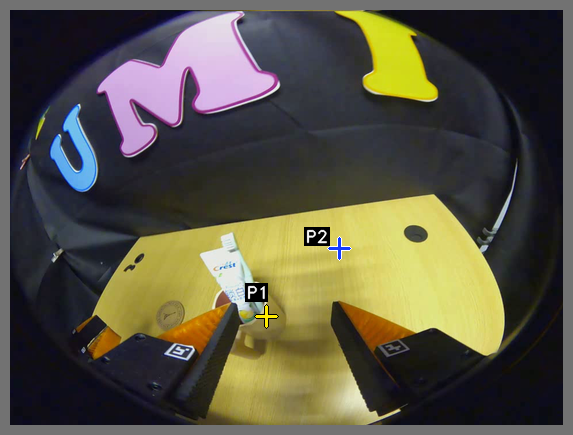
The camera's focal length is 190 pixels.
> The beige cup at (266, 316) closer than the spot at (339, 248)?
Yes.
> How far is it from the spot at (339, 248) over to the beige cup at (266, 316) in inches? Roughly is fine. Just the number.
8
